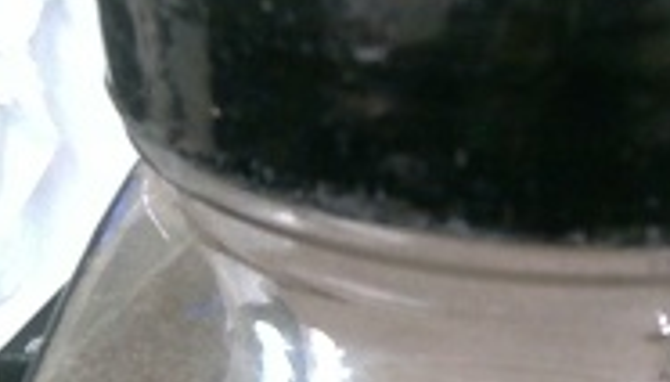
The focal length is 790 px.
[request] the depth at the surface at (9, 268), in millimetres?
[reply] That's 1772 millimetres.
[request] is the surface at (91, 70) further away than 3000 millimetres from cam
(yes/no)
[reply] No
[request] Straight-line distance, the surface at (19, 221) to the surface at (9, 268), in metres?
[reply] Around 0.105 metres, point to point.
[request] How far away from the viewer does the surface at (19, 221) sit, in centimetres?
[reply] That's 176.8 centimetres.
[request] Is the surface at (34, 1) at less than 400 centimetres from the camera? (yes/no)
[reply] Yes
